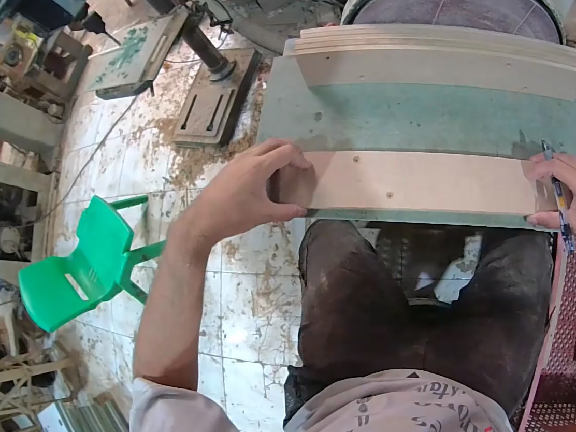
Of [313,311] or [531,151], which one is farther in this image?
[313,311]

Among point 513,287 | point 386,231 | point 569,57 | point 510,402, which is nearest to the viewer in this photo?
point 569,57

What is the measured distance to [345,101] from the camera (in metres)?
0.385

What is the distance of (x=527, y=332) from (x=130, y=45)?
3.669 ft

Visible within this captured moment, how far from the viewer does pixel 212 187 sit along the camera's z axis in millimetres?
312

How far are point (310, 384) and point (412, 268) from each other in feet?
1.866

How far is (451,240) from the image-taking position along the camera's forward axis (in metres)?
0.856

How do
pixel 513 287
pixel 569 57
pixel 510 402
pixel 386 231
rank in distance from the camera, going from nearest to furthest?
1. pixel 569 57
2. pixel 510 402
3. pixel 513 287
4. pixel 386 231

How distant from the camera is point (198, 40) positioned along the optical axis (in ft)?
3.254

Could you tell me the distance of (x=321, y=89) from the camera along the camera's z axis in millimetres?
398

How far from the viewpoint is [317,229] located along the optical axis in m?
0.648

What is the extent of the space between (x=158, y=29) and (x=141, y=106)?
2.440ft

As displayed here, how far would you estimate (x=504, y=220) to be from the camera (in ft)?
0.991

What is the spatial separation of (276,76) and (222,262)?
30.50 inches

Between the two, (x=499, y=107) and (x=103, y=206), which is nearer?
(x=499, y=107)

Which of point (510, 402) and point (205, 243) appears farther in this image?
point (510, 402)

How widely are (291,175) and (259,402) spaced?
90.3 centimetres

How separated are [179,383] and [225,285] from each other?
76.9cm

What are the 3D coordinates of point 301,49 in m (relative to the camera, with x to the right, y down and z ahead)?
(0.007, -0.199, 0.344)

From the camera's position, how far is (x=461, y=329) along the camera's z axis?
393 millimetres

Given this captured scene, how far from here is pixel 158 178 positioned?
4.066ft

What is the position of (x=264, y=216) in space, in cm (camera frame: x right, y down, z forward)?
(-2.5, 0.0, 33.2)

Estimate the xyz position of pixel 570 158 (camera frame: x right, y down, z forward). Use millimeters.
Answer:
(301, -75, 243)
